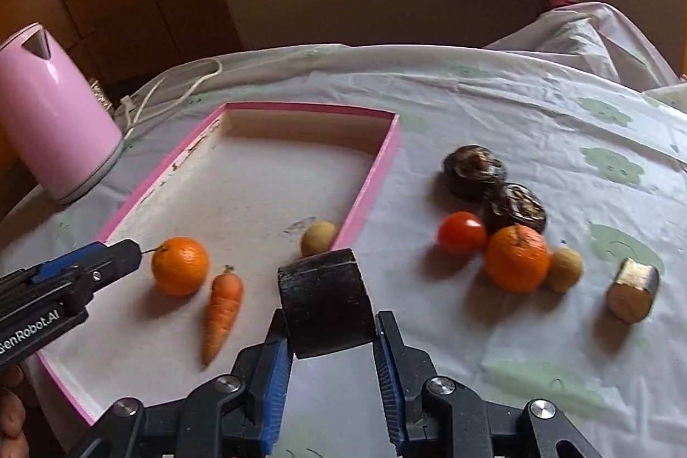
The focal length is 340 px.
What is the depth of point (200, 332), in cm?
19.8
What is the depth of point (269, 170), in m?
0.287
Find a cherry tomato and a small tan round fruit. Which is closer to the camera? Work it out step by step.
Cherry tomato: at (462, 236), depth ≈ 19.2 cm
Small tan round fruit: at (564, 272), depth ≈ 16.2 cm
Comparison: 16.2 < 19.2
Closer to the camera: small tan round fruit
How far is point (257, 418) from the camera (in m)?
0.070
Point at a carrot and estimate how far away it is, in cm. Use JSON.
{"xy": [224, 302], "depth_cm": 19.1}
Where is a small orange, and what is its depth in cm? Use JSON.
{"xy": [182, 259], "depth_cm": 20.0}
